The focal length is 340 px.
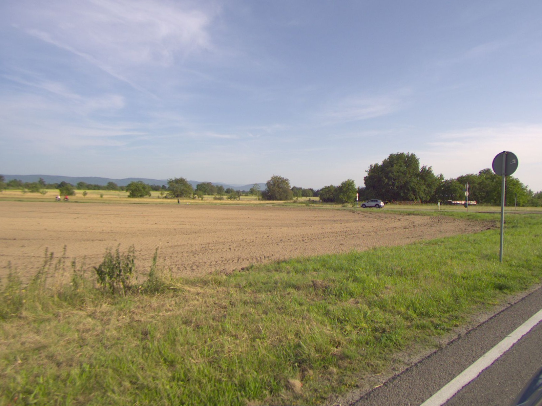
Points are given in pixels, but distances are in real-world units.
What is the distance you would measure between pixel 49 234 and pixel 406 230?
1881cm

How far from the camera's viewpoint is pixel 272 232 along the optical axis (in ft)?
58.0

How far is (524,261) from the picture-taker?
7625mm

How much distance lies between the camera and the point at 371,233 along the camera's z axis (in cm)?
1696

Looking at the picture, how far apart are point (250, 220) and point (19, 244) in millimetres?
15475

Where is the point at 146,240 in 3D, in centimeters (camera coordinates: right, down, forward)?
(-545, 156, 1498)

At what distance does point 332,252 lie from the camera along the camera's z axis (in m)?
10.7

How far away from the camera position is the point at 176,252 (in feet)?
37.6

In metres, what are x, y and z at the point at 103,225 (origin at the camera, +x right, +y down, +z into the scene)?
(-11.05, 1.40, 22.59)

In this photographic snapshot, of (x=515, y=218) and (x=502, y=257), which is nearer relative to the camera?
(x=502, y=257)

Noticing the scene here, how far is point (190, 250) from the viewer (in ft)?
38.8

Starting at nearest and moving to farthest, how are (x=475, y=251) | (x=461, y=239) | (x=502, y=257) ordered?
1. (x=502, y=257)
2. (x=475, y=251)
3. (x=461, y=239)

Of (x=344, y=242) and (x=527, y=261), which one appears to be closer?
(x=527, y=261)

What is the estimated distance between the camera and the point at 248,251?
11.8m

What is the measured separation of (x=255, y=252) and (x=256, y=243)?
201 centimetres

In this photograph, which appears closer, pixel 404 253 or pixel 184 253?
pixel 404 253

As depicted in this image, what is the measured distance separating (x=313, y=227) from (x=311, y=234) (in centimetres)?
467

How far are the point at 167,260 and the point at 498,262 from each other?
346 inches

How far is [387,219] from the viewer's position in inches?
1090

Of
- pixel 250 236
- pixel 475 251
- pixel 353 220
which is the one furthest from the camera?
pixel 353 220

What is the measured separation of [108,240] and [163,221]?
10.7 metres

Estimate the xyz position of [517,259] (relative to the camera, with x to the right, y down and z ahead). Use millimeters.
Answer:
(5963, 1319, 7962)

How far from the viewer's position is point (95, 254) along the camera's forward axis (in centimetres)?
1136
